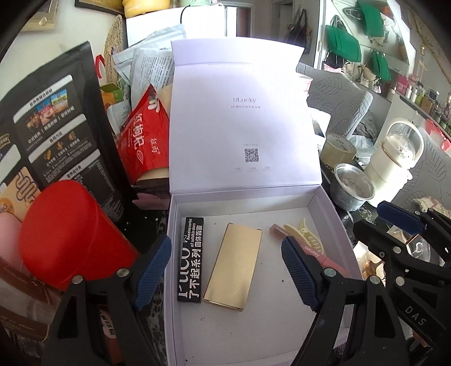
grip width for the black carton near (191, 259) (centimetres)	2.7
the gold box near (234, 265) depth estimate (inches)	7.0
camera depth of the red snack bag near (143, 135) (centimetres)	22.8
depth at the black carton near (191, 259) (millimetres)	199
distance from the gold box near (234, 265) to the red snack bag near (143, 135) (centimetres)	21.6
